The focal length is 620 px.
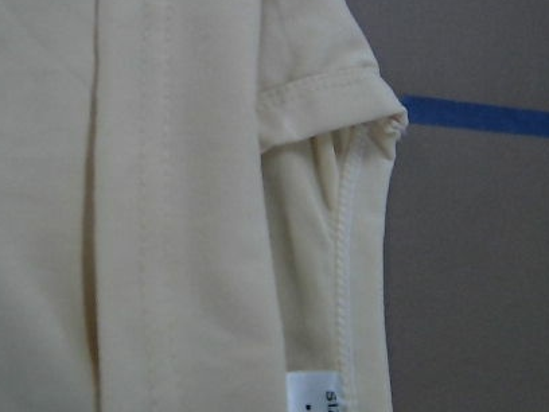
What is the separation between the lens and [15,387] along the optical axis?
0.461 ft

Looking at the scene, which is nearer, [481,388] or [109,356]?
[109,356]

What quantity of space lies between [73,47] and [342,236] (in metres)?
0.09

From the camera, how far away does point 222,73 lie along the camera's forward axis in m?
0.17

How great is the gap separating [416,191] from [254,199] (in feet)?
0.20

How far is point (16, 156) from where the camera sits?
0.497ft

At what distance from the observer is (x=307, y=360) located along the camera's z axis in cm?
17.3

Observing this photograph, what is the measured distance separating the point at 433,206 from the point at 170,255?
0.296ft

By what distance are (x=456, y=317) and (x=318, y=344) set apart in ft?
0.16

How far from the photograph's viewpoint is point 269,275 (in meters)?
0.17

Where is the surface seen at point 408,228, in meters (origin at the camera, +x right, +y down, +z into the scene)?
(0.041, 0.007, 0.198)

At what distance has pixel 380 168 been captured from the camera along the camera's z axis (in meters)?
0.20

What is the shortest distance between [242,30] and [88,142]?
5.5 cm

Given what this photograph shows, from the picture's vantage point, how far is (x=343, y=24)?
0.20m

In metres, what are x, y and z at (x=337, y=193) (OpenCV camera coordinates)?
(0.019, -0.004, 0.189)

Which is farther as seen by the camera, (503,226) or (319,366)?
(503,226)

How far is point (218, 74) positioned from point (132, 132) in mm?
30

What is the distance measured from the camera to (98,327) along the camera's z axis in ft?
0.49

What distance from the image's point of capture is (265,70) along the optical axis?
186 millimetres

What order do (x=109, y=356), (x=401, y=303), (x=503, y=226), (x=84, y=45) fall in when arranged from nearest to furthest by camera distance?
(x=109, y=356)
(x=84, y=45)
(x=401, y=303)
(x=503, y=226)

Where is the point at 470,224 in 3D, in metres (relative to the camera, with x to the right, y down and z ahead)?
(0.063, 0.006, 0.207)

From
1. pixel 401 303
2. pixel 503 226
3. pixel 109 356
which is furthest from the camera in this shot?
pixel 503 226

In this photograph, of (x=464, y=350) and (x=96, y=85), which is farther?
(x=464, y=350)
